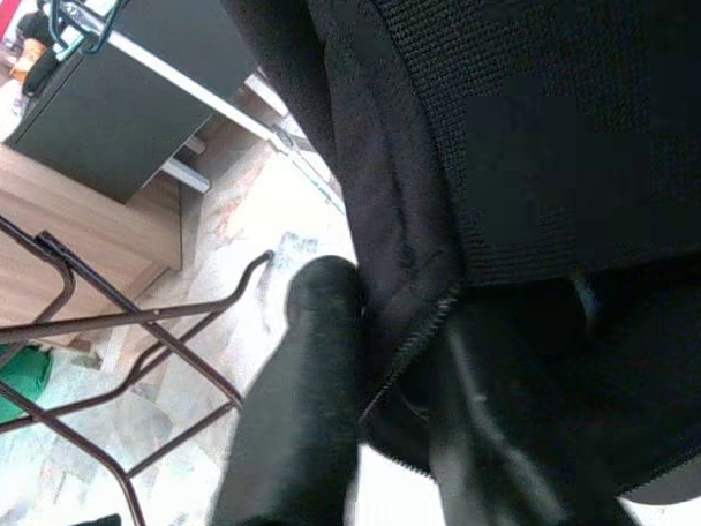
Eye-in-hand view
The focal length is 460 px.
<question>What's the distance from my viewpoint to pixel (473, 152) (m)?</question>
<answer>0.074</answer>
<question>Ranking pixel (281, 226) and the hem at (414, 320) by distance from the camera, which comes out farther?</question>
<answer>pixel (281, 226)</answer>
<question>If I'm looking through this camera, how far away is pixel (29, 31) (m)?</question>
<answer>1.054</answer>
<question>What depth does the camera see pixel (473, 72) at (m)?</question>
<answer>0.072</answer>
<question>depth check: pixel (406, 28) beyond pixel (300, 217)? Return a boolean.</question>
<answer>False</answer>
